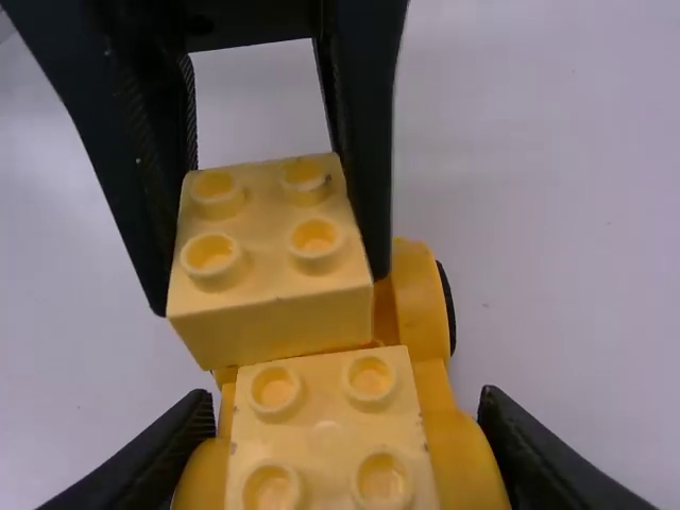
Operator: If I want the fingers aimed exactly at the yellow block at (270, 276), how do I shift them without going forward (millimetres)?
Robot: 12 millimeters left and 40 millimeters up
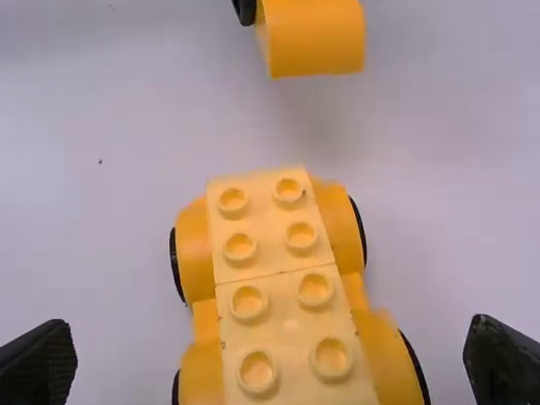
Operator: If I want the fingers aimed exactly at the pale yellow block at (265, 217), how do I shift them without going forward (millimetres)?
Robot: 1 millimeter left and 16 millimeters up
